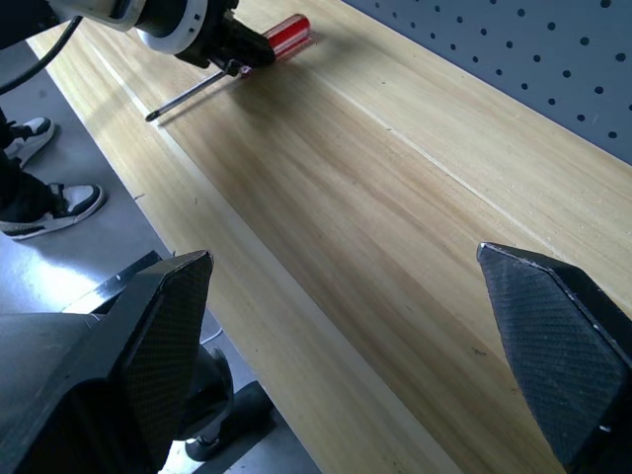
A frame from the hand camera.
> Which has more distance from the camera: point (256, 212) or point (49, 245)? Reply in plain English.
Farther: point (49, 245)
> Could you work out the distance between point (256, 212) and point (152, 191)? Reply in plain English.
Around 0.090 m, point to point.
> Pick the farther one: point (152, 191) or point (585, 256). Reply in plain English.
Looks like point (152, 191).
